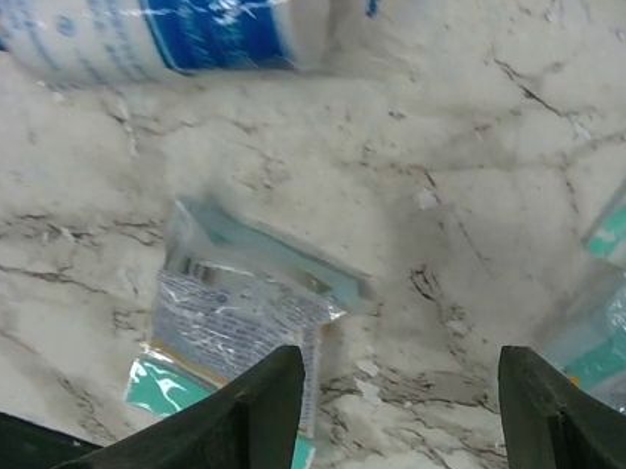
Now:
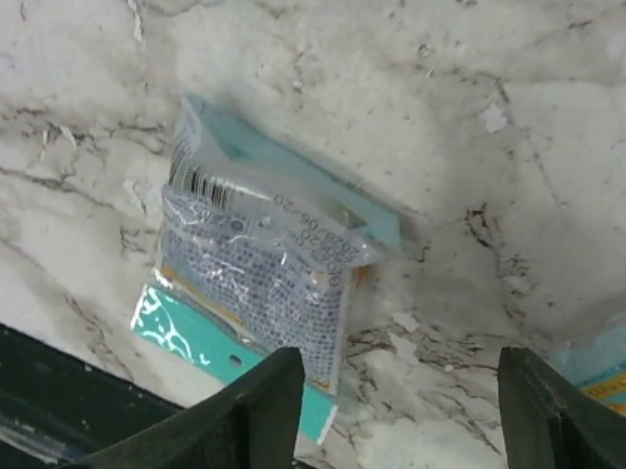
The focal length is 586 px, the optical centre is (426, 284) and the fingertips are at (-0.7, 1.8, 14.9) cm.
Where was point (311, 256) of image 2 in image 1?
[288, 318]
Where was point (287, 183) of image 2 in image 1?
[263, 260]
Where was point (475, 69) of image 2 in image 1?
[407, 163]
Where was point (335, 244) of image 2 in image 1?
[307, 306]
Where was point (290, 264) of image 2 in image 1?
[268, 328]
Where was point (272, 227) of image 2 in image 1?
[253, 297]
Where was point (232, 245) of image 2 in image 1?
[217, 315]
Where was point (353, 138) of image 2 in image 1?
[315, 221]
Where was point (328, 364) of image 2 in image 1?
[306, 409]
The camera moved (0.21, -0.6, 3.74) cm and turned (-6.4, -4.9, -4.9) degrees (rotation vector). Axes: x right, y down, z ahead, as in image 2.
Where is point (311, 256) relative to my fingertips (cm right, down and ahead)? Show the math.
In image 1: (288, 318)
Lens distortion: small
Without the rotation = (288, 318) rotated by (6.4, 4.9, 4.9) degrees = (340, 243)
Disparity in x = 340 - 311 = 29 px
Pixels from centre = 340 - 426 = -86 px
Depth = (focal length × move right - pixels from centre × move ahead) / disparity = (586 × 0.21 - (-86) × 3.74) / 29 = (123.06 - (-321.64)) / 29 = 444.7 / 29 = 15.3 cm
Right of the camera = (x - centre x) × depth / focal length = (311 - 426) × 15.3 / 586 = -3.0 cm
Down from the camera = (y - centre y) × depth / focal length = (256 - 284) × 15.3 / 586 = -0.7 cm
Offset = (right, down, depth) - fingertips = (-3.0, -0.7, 15.3) - (-0.7, 1.8, 14.9) = (-2.3, -2.5, 0.4) cm
Between the fingers? no
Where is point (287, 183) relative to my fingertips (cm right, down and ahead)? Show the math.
In image 1: (263, 260)
Lens distortion: small
Without the rotation = (263, 260) rotated by (6.4, 4.9, 4.9) degrees = (320, 183)
Disparity in x = 320 - 287 = 33 px
Pixels from centre = 320 - 426 = -106 px
Depth = (focal length × move right - pixels from centre × move ahead) / disparity = (586 × 0.21 - (-106) × 3.74) / 33 = (123.06 - (-396.44)) / 33 = 519.5 / 33 = 15.7 cm
Right of the camera = (x - centre x) × depth / focal length = (287 - 426) × 15.7 / 586 = -3.7 cm
Down from the camera = (y - centre y) × depth / focal length = (183 - 284) × 15.7 / 586 = -2.7 cm
Offset = (right, down, depth) - fingertips = (-3.7, -2.7, 15.7) - (-0.7, 1.8, 14.9) = (-3.0, -4.5, 0.8) cm
Between the fingers? no
